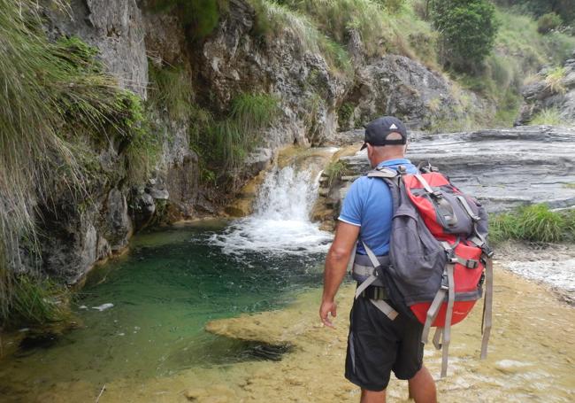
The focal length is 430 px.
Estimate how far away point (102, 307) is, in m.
4.24
